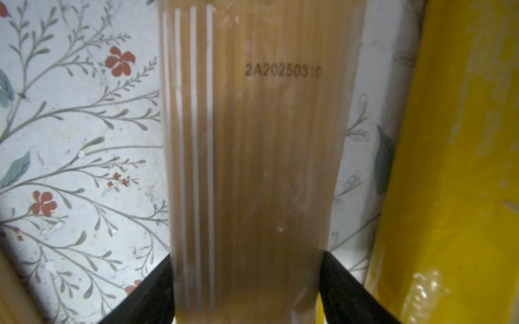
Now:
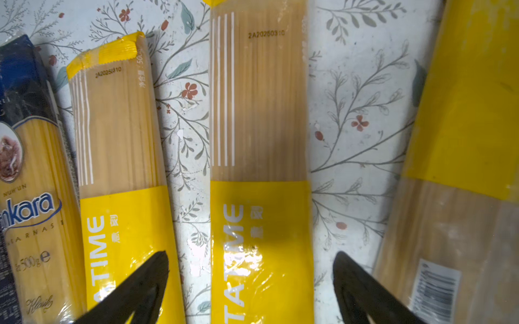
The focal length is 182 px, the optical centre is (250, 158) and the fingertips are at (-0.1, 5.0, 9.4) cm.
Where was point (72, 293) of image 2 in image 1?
out of view
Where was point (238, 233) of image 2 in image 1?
out of view
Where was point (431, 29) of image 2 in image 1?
[399, 74]
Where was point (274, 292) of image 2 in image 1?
out of view
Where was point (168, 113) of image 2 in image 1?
[21, 241]
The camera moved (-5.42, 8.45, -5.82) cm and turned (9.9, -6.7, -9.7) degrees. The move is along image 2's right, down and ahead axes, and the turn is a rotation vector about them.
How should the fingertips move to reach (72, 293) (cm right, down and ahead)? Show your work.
In image 1: out of view, so can't triangulate
Depth by eye ≈ 16.2 cm
Right of the camera ≈ -15.8 cm
Down from the camera ≈ 11.4 cm
From the fingertips = (right, down, depth) − fingertips = (-15.8, 11.4, 16.2) − (-0.1, 5.0, 9.4) = (-15.7, 6.4, 6.8) cm
If I closed now, would that point be between the fingertips? no
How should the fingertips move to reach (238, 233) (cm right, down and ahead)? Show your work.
In image 1: out of view, so can't triangulate
Depth by eye ≈ 13.2 cm
Right of the camera ≈ -0.9 cm
Down from the camera ≈ 5.1 cm
From the fingertips = (right, down, depth) − fingertips = (-0.9, 5.1, 13.2) − (-0.1, 5.0, 9.4) = (-0.8, 0.1, 3.8) cm
If I closed now, would that point be between the fingertips? no
